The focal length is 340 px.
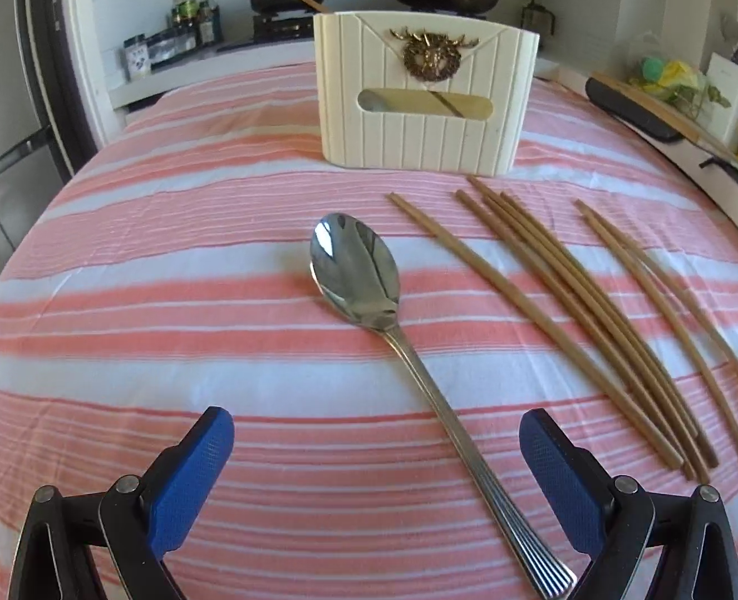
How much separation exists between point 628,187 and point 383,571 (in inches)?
15.09

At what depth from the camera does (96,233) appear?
21.7 cm

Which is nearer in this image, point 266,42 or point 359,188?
point 359,188

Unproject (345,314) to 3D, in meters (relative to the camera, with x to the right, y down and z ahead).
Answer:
(-0.011, 0.007, 0.160)

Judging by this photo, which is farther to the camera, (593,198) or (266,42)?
(266,42)

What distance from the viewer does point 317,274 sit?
165mm

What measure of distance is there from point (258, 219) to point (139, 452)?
0.517 ft

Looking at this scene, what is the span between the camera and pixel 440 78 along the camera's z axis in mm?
196

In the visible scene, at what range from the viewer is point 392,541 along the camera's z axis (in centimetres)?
9.7

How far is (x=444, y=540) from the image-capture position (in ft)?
0.316

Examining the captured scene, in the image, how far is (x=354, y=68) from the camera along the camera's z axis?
0.197 meters

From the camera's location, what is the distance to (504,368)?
14.2cm

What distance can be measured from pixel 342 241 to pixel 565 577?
0.586ft

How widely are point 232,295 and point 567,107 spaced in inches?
23.30

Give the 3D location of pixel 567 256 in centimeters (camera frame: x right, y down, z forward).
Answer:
(12.4, -2.8, 18.8)

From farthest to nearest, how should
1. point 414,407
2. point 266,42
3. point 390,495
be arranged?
point 266,42 → point 414,407 → point 390,495

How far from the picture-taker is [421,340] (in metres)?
0.153

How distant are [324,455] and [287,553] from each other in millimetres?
41

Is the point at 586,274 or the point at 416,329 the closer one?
the point at 416,329

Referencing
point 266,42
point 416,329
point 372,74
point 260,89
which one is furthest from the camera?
point 266,42

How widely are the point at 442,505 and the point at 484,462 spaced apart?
23 mm

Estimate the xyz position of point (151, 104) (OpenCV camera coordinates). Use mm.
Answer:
(-488, -442, 565)

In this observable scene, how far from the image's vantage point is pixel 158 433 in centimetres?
12.0
